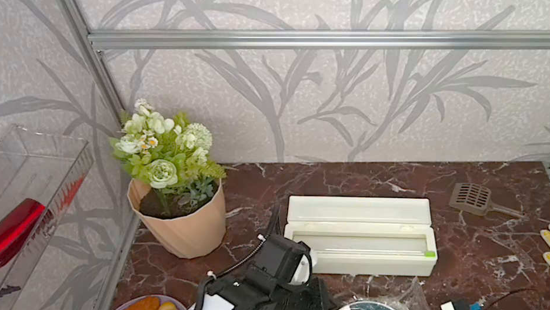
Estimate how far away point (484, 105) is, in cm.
113.4
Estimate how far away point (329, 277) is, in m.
1.005
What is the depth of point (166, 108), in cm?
111.9
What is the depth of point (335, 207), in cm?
102.8
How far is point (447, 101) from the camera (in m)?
1.119
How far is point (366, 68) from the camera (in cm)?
105.0
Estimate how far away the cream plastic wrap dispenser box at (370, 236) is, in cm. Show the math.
True size ≈ 30.8 cm
Endpoints: (302, 236), (437, 236)
Apparent size = 437 - 302 = 135 px
Focal length ≈ 430 px
Distance from the camera = focal length · true size / apparent size = 430 · 30.8 / 135 = 98.1 cm
